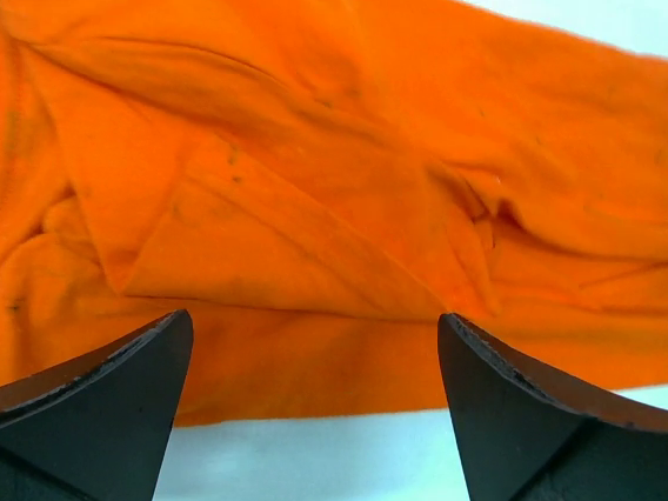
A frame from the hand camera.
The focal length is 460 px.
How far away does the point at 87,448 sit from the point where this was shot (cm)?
8.5 cm.
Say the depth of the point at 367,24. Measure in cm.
21.4 cm.
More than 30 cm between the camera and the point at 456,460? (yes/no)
No.
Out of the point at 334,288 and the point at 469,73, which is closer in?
The point at 334,288.
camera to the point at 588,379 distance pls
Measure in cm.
25.3 cm.
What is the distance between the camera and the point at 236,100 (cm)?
17.7 cm.
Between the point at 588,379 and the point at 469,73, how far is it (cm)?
17.7 cm.
